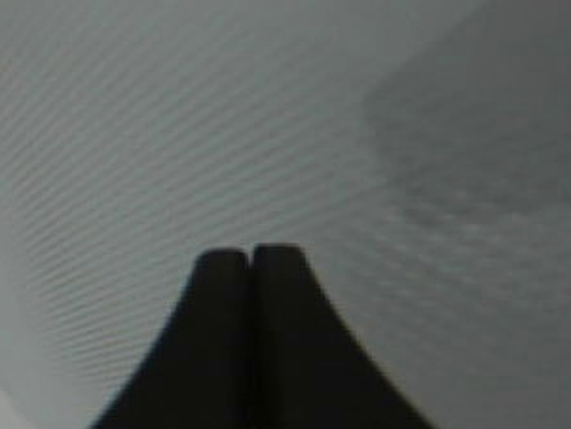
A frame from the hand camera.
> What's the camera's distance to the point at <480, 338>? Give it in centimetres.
14.4 centimetres.
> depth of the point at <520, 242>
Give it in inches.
5.0 inches.
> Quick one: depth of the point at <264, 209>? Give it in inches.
6.3 inches.
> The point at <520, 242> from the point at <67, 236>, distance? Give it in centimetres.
12.6 centimetres.
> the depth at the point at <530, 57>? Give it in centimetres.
10.9 centimetres.
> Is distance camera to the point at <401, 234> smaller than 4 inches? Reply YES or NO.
NO.
